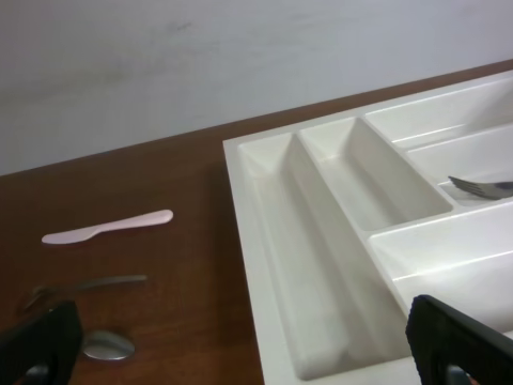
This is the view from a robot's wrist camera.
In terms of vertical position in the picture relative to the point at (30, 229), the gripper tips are further down.
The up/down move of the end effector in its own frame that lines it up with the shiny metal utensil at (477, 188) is 75mm down.
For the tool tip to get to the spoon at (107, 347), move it 113mm to the left, 163mm down and 125mm forward.
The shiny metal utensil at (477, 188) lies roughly 341mm from the fingertips.
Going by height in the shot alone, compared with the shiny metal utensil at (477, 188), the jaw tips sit lower.
